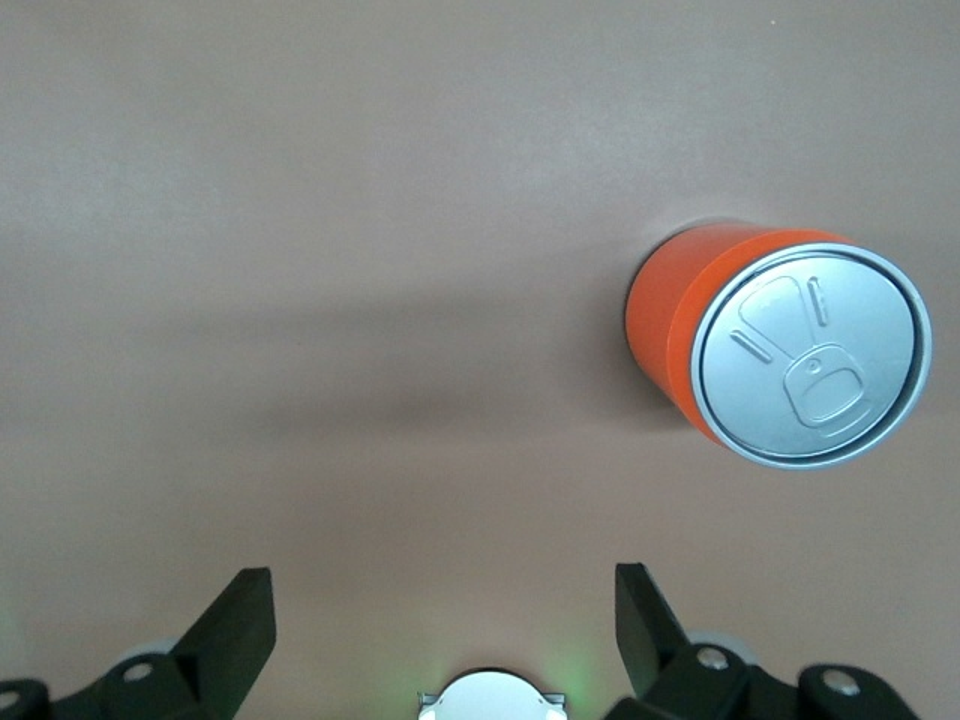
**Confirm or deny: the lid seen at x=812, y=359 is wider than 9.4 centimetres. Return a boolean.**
true

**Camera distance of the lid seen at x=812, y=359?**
Approximately 0.407 metres.

